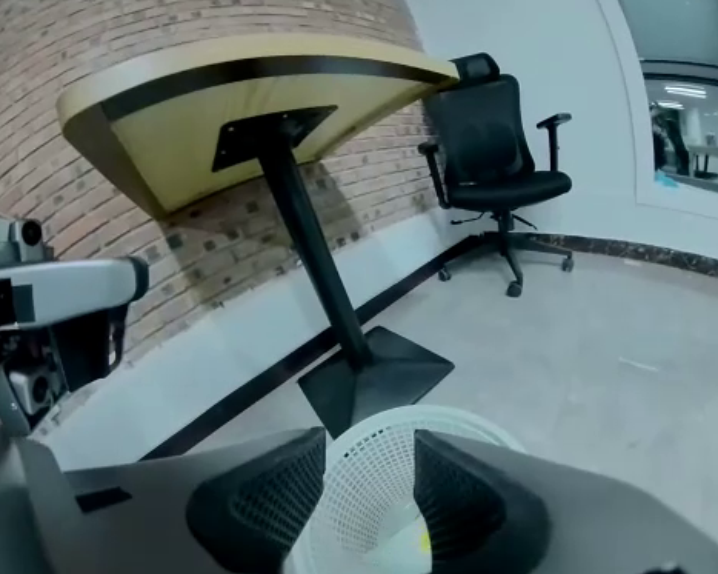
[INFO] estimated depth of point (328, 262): 568 mm
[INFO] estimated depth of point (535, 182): 739 mm
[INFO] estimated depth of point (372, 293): 1062 mm
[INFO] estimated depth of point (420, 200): 1247 mm
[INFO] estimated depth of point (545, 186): 700 mm
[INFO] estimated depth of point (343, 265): 982 mm
